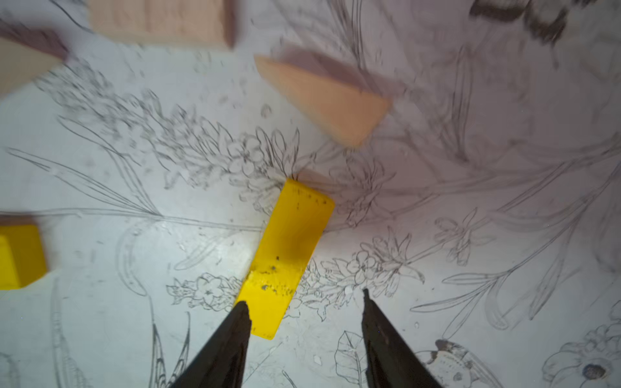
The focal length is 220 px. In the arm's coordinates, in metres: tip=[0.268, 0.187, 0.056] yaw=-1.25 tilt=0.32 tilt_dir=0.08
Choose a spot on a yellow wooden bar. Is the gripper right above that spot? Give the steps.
Yellow wooden bar: at (302, 210)
Spot straight below the gripper: (302, 273)
Offset right in the image ≈ 0.000 m
Offset up in the image ≈ 0.036 m
Image right, in the arm's axes = (cos(yaw), sin(yaw)) = (cos(-1.25), sin(-1.25)) = (0.315, -0.949)
Image up, in the arm's axes = (-sin(yaw), cos(yaw)) = (0.949, 0.315)
Move = offset right · image right + offset up · image up = 0.000 · (0.315, -0.949) + 0.036 · (0.949, 0.315) = (0.034, 0.011) m
New position = tip + move = (0.268, 0.187) + (0.034, 0.011) = (0.302, 0.198) m
Length of the move = √(0.034² + 0.011²) = 0.036 m
Lined up (within 0.02 m)? 0.036 ≥ 0.02, so no
